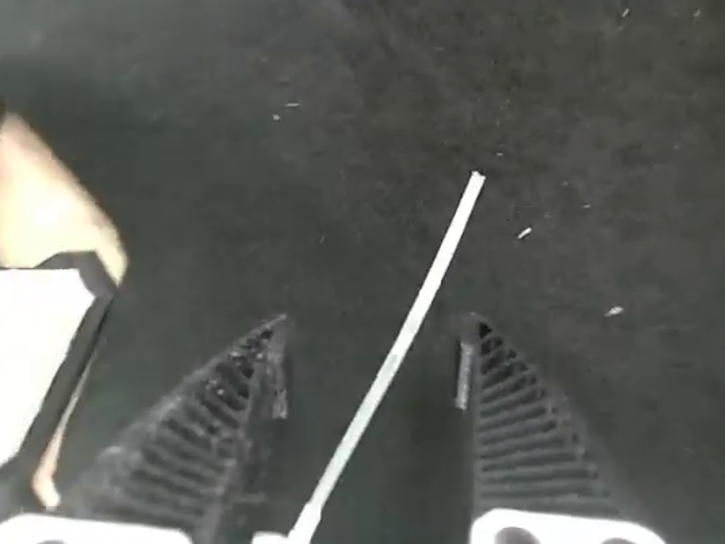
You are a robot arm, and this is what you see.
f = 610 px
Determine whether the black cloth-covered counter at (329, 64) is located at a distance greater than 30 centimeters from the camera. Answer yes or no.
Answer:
No
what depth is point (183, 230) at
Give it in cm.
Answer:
Point (183, 230) is at a depth of 17.2 centimeters.
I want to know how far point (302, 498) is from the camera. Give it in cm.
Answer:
The picture puts point (302, 498) at a depth of 17.9 centimeters.
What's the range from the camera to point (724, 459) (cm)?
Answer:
The camera's distance to point (724, 459) comes out to 17.0 centimeters.
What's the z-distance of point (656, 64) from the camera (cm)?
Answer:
The camera sees point (656, 64) at a depth of 16.0 centimeters.
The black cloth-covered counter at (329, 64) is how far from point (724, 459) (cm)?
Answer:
The distance from point (724, 459) to the black cloth-covered counter at (329, 64) is 15.4 centimeters.
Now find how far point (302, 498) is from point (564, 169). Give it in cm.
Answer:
Straight-line distance, point (564, 169) to point (302, 498): 11.9 centimeters.
